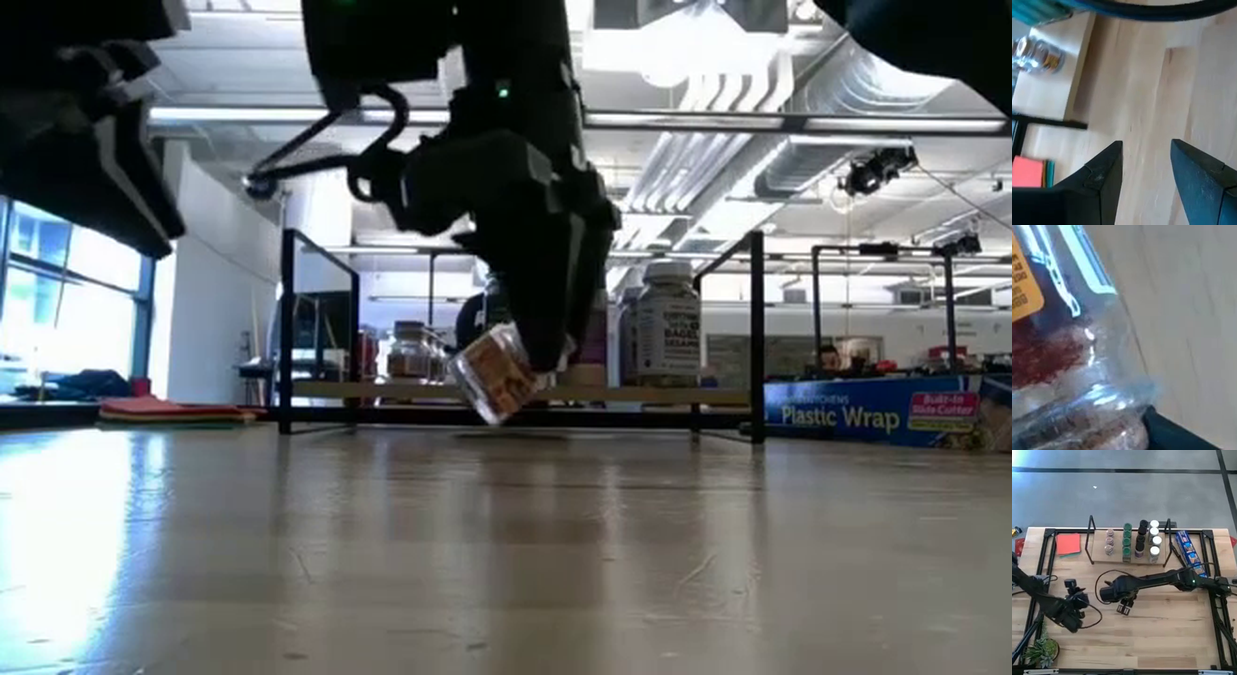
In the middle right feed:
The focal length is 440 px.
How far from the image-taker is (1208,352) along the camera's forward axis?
0.180 meters

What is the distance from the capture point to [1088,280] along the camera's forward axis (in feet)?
0.301

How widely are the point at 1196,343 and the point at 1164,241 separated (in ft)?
0.142

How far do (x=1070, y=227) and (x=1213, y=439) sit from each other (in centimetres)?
13.6

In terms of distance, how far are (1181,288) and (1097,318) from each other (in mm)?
79

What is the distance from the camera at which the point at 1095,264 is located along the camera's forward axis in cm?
9.7

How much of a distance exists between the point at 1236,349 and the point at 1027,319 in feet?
0.390

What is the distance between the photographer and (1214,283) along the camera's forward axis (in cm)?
16.8

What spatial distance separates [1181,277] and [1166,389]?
0.045 metres

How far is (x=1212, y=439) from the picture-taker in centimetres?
20.2

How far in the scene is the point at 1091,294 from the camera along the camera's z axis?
0.297 feet

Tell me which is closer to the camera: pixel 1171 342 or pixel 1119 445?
pixel 1119 445

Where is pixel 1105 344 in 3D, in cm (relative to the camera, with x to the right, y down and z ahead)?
(-0.4, 0.1, 8.8)

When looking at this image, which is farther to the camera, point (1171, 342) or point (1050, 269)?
point (1171, 342)

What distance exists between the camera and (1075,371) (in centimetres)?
8.3

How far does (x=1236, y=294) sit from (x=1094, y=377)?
10.2 cm

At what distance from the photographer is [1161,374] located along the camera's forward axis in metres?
0.177

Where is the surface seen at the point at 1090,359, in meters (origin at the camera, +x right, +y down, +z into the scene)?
(-0.007, 0.004, 0.085)

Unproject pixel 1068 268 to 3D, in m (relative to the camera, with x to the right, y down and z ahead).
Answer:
(-0.011, -0.014, 0.089)

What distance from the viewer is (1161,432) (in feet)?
0.294
